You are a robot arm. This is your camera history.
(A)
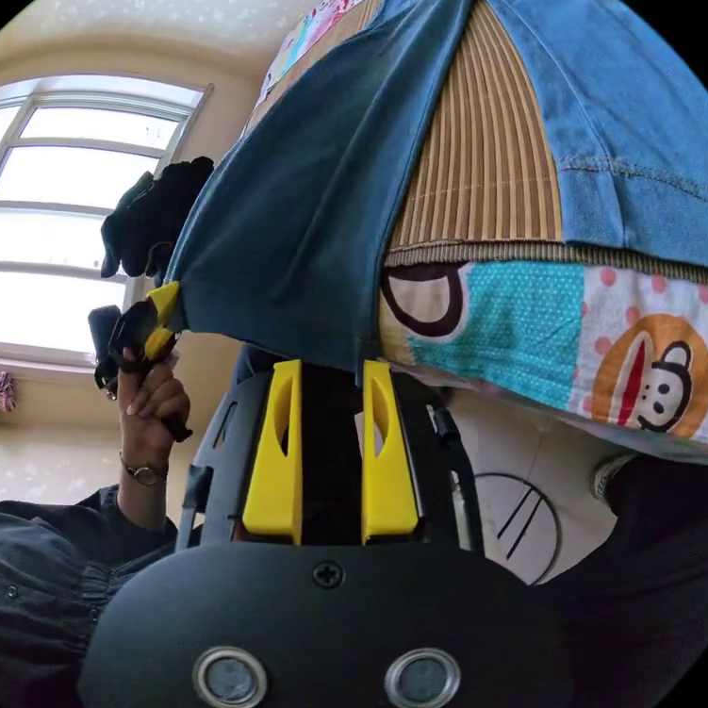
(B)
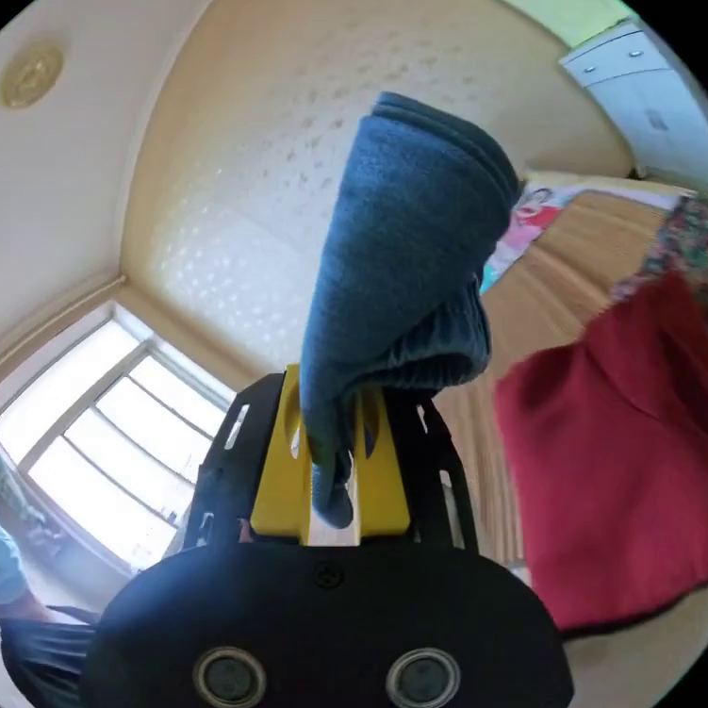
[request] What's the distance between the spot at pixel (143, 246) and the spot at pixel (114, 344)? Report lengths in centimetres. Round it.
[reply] 108
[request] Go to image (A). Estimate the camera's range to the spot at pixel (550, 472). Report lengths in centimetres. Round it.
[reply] 52
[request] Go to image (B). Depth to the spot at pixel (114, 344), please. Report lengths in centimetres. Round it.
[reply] 206
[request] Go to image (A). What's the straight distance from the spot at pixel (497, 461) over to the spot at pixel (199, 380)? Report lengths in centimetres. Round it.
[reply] 144
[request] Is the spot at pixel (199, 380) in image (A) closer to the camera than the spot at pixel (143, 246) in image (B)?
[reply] Yep
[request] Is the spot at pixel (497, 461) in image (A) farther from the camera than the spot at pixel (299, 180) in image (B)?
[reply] Nope
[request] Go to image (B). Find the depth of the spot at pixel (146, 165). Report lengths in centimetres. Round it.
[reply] 153
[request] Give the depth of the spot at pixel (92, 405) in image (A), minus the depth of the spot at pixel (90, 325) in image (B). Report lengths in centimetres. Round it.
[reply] -88
